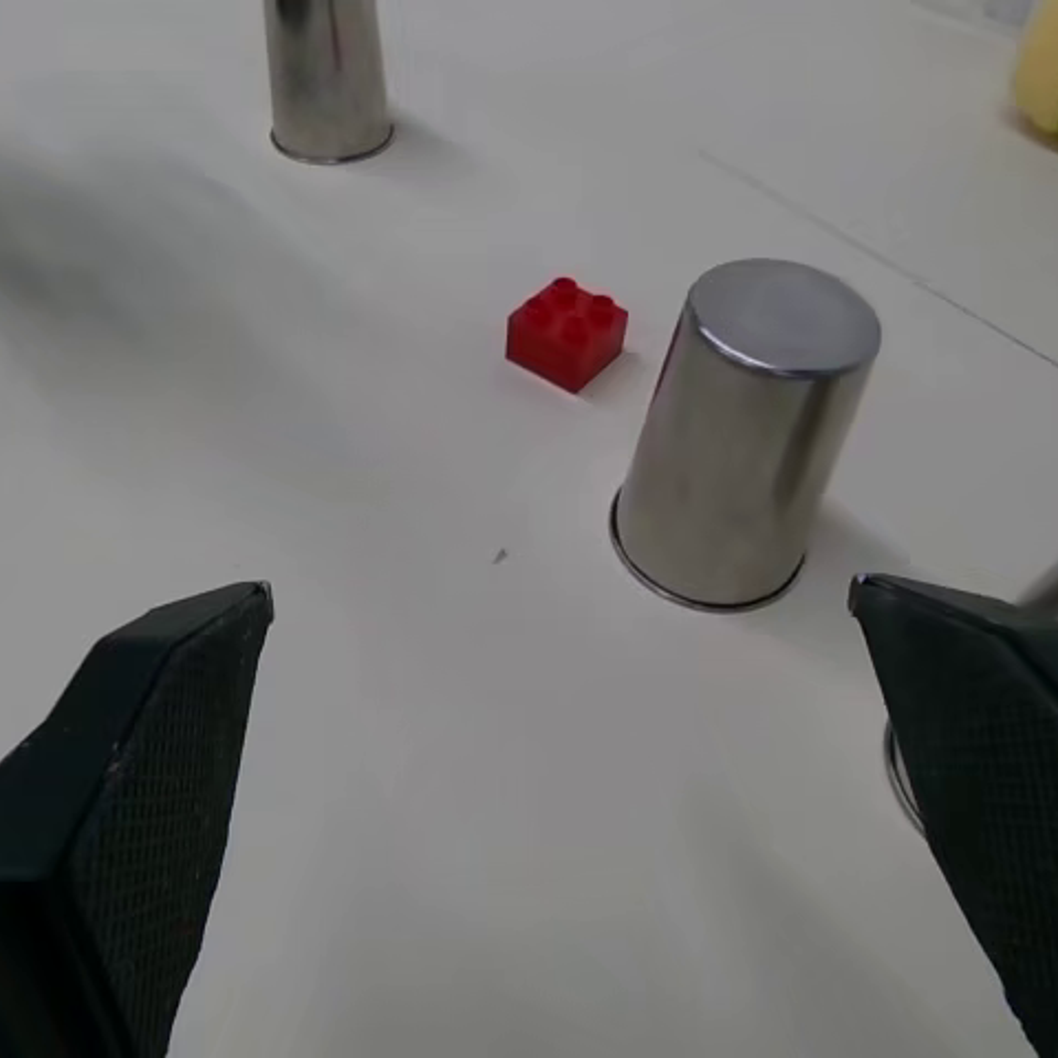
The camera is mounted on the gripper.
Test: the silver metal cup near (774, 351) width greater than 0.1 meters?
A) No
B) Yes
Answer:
A) No
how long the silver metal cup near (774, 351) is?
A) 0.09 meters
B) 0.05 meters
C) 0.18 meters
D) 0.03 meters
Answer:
A) 0.09 meters
